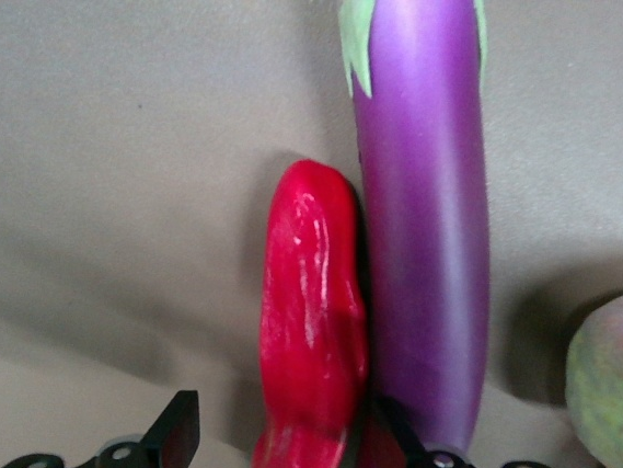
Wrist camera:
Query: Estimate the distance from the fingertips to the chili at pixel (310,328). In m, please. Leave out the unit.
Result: 0.056
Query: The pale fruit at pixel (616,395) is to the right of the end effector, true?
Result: Yes
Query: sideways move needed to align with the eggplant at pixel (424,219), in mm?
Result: right 41
